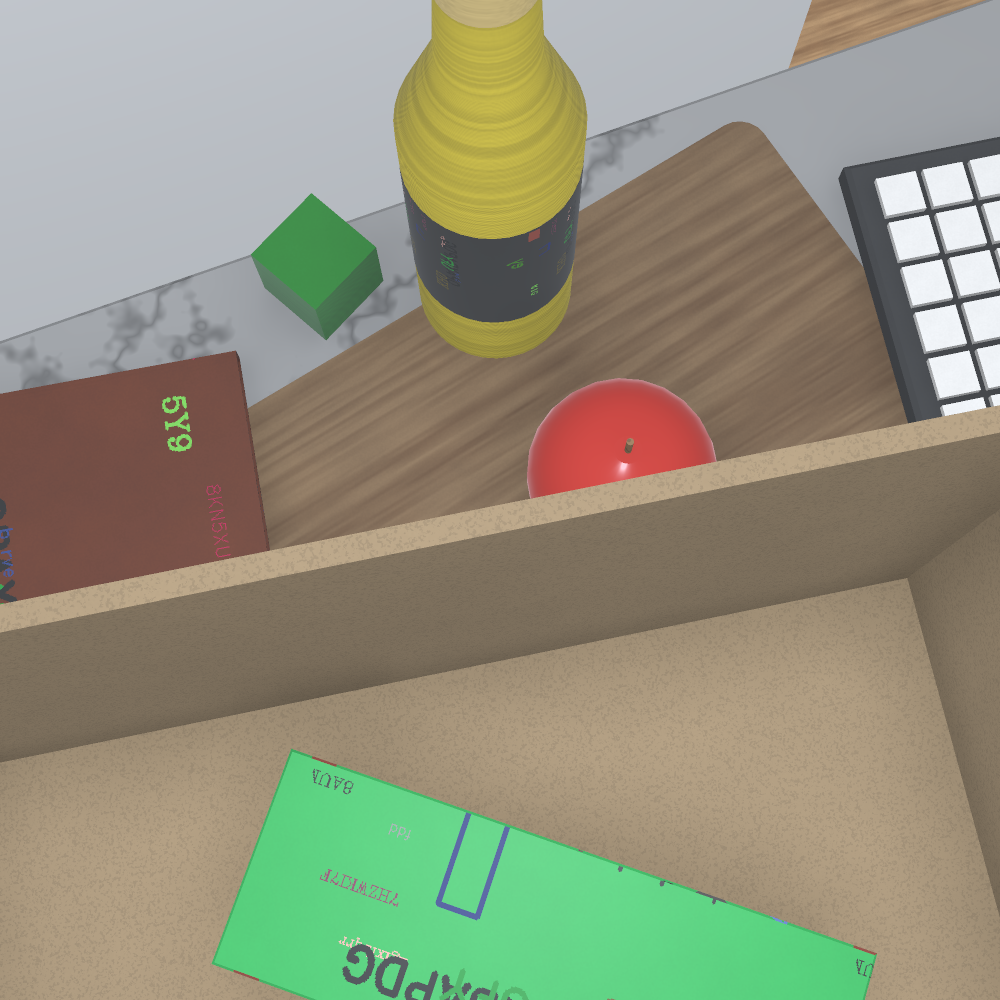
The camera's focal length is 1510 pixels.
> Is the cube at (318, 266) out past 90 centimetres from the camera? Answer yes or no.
No
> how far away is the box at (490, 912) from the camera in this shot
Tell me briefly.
About 46.8 centimetres.
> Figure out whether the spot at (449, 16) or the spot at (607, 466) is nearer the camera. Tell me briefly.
the spot at (449, 16)
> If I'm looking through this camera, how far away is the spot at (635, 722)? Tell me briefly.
55.5 centimetres, roughly.
